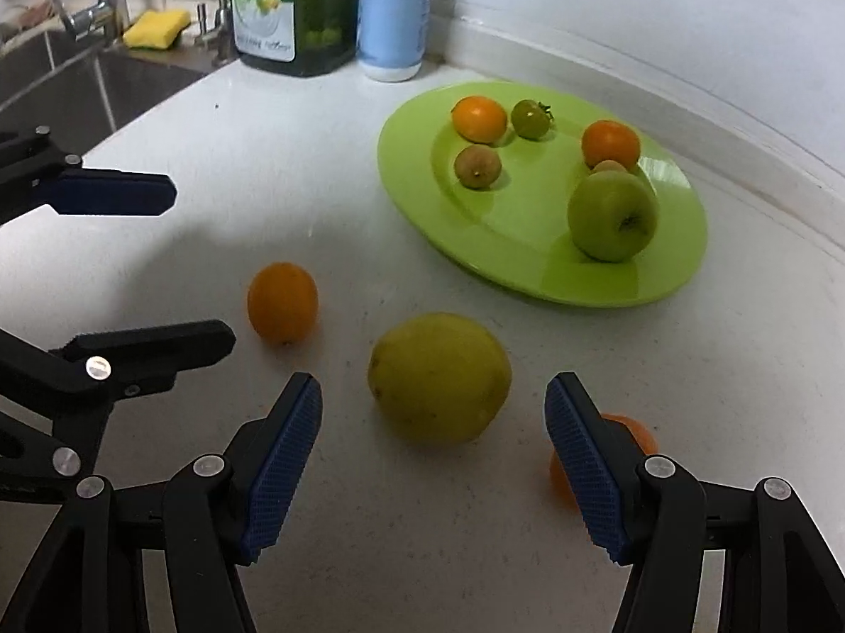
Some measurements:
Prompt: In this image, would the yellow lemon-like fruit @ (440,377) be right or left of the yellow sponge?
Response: Right.

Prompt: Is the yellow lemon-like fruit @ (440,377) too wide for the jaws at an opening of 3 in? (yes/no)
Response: No.

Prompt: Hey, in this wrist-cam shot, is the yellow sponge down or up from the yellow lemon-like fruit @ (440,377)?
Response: Up.

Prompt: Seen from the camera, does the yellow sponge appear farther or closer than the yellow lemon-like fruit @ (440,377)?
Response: Farther.

